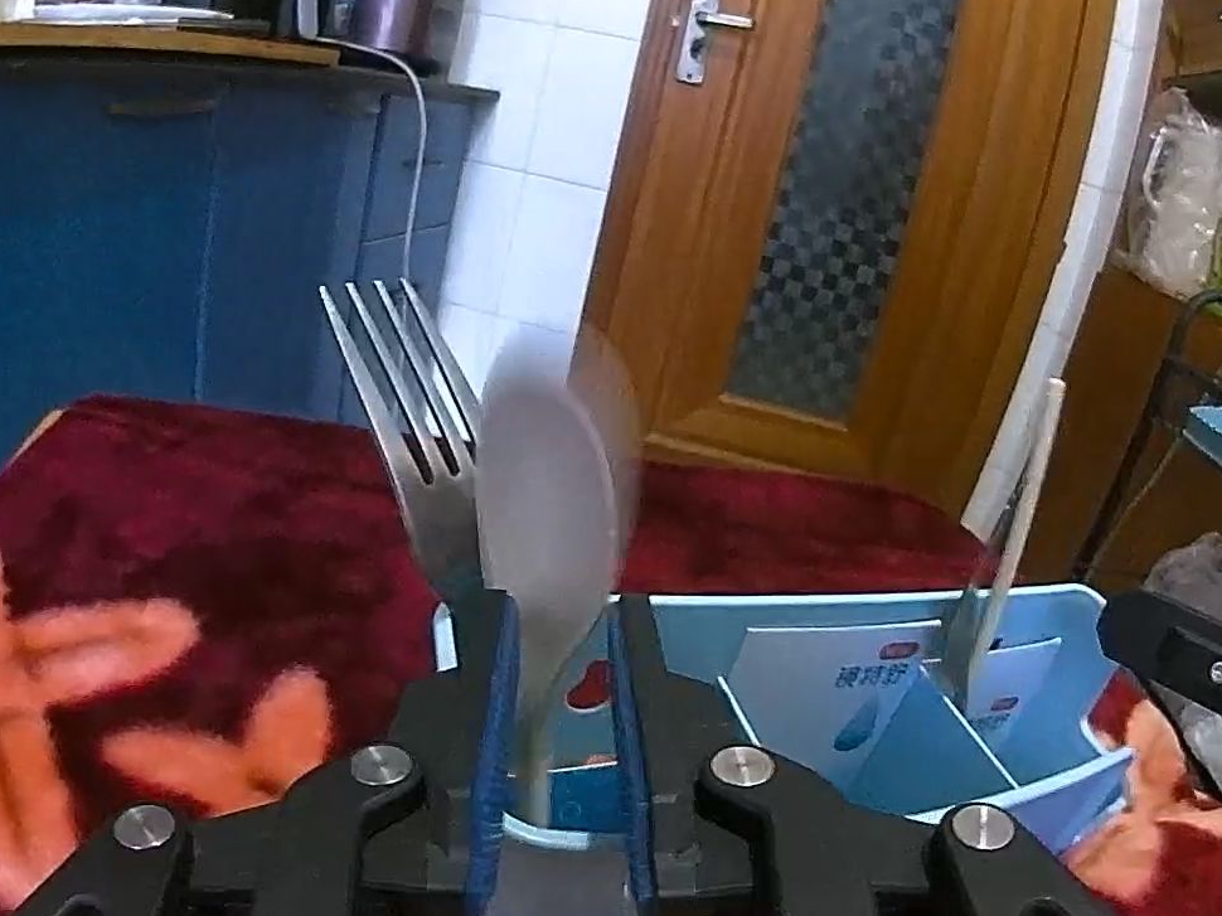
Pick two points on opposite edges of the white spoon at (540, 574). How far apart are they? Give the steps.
Real size ≈ 2.2 cm
Opposite edges: (484, 571), (618, 580)
Size in the image = sqrt((618 - 484)^2 + (580 - 571)^2) = 134 px
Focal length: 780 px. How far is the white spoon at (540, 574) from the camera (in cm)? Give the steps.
Depth = focal length * real size / size in the image = 780 * 2.2 / 134 = 12.8 cm
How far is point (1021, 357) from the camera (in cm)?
132.2
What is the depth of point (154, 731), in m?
0.200
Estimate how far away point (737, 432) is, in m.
1.466
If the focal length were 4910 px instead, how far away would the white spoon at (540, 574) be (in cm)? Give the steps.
Depth = focal length * real size / size in the image = 4910 * 2.2 / 134 = 80.6 cm
